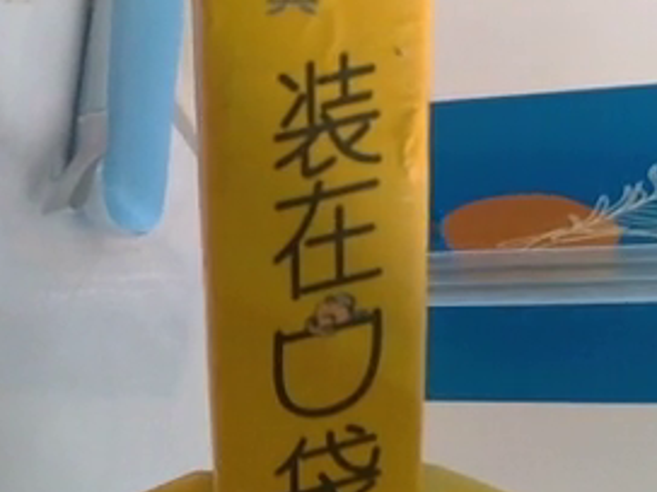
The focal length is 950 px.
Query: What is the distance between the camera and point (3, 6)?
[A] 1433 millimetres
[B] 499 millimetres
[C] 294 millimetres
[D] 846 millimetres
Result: B
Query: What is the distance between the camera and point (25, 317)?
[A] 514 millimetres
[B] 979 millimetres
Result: A
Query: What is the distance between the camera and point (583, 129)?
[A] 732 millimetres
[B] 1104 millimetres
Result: A
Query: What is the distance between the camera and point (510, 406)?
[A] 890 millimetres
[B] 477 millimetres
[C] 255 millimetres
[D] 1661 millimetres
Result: A
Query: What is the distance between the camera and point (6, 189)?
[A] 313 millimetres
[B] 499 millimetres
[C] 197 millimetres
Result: B
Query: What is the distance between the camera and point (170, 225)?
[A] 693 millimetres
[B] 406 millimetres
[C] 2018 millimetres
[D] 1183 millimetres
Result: A
